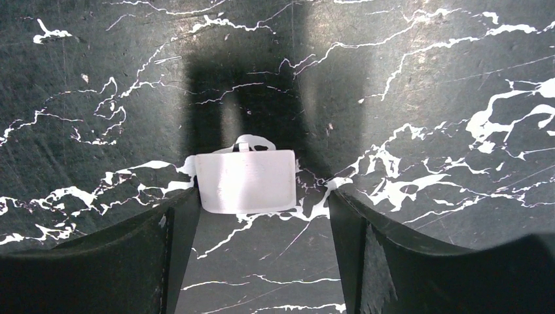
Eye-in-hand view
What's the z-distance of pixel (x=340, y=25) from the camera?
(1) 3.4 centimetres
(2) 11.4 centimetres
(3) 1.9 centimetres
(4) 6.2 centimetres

(2)

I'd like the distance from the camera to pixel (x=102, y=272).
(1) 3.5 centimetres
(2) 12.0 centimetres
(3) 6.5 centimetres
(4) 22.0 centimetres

(3)

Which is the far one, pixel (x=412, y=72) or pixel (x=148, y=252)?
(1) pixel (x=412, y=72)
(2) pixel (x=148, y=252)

(1)

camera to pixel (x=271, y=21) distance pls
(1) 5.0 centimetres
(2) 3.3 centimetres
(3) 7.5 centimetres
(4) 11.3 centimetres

(4)

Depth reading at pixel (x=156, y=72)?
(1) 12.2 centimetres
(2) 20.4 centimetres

(1)

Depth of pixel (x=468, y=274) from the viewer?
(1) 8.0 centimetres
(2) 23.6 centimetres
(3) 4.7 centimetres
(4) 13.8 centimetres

(3)

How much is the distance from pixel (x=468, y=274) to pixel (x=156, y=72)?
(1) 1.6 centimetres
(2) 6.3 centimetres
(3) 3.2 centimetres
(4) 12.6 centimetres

(4)

